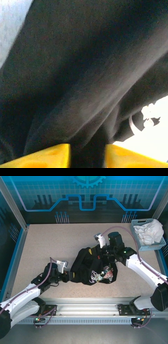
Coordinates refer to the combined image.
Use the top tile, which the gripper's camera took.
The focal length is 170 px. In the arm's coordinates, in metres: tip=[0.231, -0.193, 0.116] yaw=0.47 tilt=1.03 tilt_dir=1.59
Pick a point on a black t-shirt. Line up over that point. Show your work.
Black t-shirt: pixel (89, 75)
Going straight down, the gripper lands at: (81, 153)
Gap right in the picture ≈ -0.017 m (measured parallel to the ground, though from here the point appears right of the landing spot)
Gap up in the picture ≈ 0.033 m
Picture right, in the arm's axes = (cos(yaw), sin(yaw)) = (cos(0.47), sin(0.47)) = (0.892, 0.453)
Picture up, in the arm's axes = (-sin(yaw), cos(yaw)) = (-0.453, 0.892)
Move = gap right × picture right + gap up × picture up = -0.017 × (0.892, 0.453) + 0.033 × (-0.453, 0.892) = (-0.030, 0.022) m
New position = tip + move = (0.231, -0.193) + (-0.030, 0.022) = (0.201, -0.171) m
Distance to move = √((-0.030)² + 0.022²) = 0.037 m
Already lined up (within 0.02 m)? 0.037 ≥ 0.02, so no
